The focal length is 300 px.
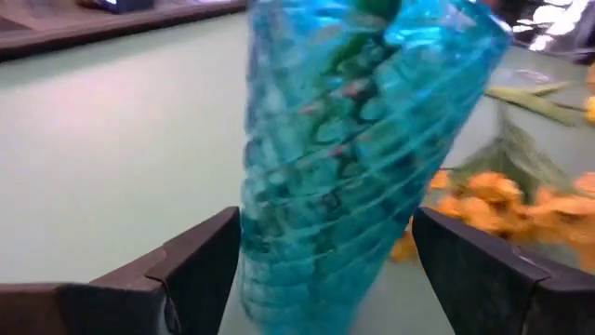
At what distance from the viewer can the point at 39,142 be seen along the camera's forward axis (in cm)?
17.2

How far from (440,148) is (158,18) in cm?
36.3

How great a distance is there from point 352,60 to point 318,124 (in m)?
0.016

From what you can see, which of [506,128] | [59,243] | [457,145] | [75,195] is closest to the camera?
[59,243]

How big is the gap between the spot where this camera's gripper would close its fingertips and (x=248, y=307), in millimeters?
46

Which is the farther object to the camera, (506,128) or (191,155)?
(506,128)

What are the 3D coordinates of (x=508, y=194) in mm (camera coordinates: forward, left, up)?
(167, -116, -14)

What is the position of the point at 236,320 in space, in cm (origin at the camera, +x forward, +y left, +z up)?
(11.8, 2.5, -5.9)

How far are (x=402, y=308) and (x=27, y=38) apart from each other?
32.8cm

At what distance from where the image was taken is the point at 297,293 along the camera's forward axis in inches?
3.96

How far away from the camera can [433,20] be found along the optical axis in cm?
6.3

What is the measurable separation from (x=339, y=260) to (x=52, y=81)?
0.256 metres

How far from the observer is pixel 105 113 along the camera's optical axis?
20.5 centimetres

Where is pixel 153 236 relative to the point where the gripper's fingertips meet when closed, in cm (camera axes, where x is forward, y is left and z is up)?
(2.9, 7.8, -1.2)

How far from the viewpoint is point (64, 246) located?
0.128 meters

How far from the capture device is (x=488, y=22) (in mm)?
66

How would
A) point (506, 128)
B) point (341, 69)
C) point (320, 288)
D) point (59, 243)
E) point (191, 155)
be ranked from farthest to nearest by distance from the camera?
1. point (506, 128)
2. point (191, 155)
3. point (59, 243)
4. point (320, 288)
5. point (341, 69)

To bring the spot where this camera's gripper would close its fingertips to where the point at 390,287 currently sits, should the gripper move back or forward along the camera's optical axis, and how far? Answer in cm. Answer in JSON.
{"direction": "forward", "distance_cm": 3.0}

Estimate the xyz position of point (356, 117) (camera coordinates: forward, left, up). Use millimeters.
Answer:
(68, -13, 12)

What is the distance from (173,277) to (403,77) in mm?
63

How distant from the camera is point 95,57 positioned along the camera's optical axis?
26.4 cm

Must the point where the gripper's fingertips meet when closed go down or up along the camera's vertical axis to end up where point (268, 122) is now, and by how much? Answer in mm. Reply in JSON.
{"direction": "up", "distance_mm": 31}

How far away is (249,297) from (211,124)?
0.457 ft

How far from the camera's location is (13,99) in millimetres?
198

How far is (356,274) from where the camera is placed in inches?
3.86

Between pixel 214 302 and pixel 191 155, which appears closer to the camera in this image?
pixel 214 302
